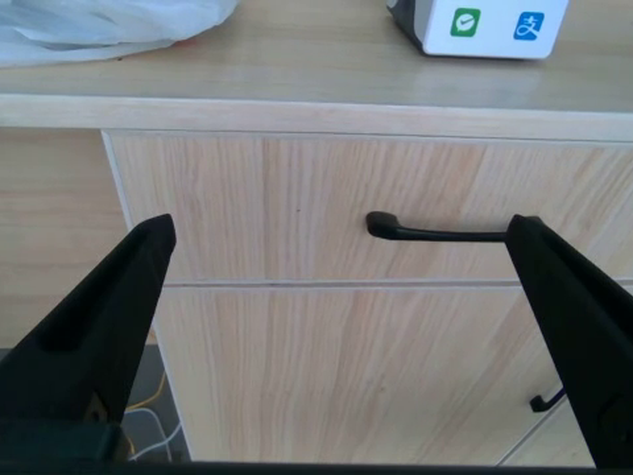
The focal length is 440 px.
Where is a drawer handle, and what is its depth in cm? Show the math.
Pixel: (438, 232)
Opposite edges: (366, 222), (481, 242)
Span in the image = sqrt((481 - 366)^2 + (242 - 222)^2) = 117 px
Physical span ≈ 8.1 cm
Distance from the camera = focal length * physical span / span in the image = 440 * 8.1 / 117 = 30.5 cm
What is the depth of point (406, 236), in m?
0.284
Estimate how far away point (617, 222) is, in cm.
31.2
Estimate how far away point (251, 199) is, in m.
0.274
